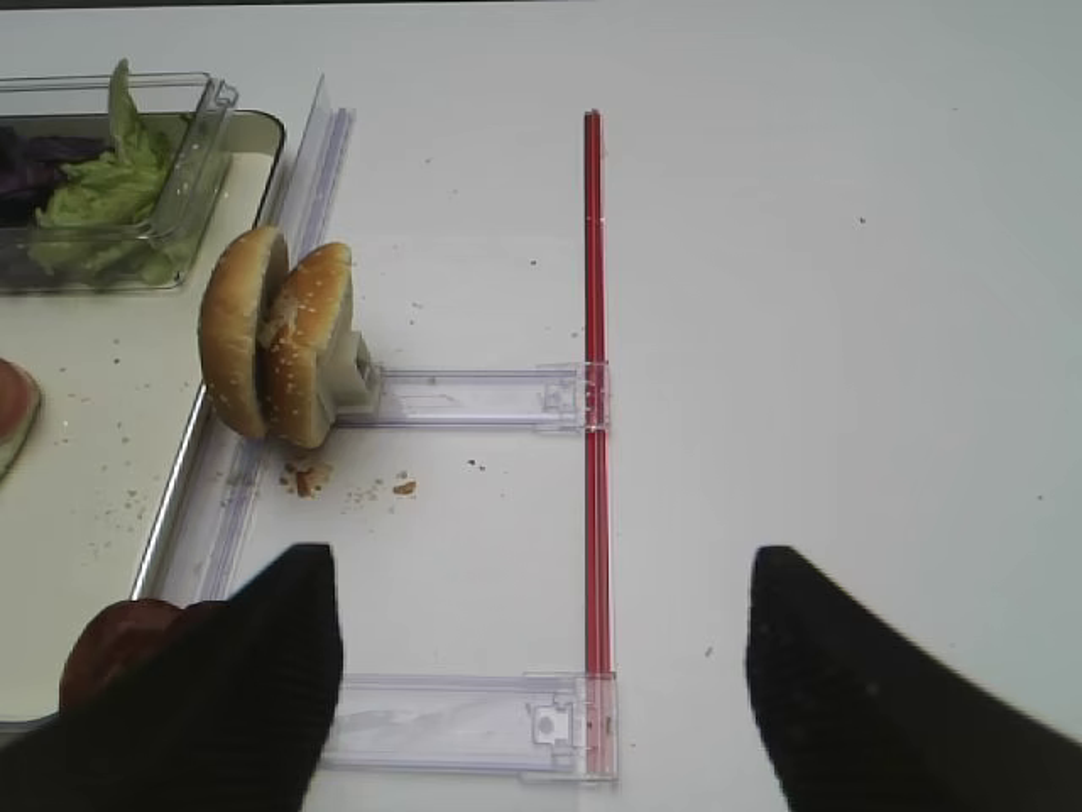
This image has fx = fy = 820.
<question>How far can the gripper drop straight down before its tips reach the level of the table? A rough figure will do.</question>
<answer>9 inches</answer>
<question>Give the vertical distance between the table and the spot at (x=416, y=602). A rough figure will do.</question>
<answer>0 inches</answer>
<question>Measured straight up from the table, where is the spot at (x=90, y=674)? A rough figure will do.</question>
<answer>3 inches</answer>
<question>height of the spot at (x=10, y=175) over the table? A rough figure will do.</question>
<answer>1 inch</answer>
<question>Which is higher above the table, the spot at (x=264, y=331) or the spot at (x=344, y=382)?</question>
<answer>the spot at (x=264, y=331)</answer>
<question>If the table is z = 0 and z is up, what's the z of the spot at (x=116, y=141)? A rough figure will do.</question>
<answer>1 inch</answer>
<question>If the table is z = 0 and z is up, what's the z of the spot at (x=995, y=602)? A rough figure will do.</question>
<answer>0 inches</answer>
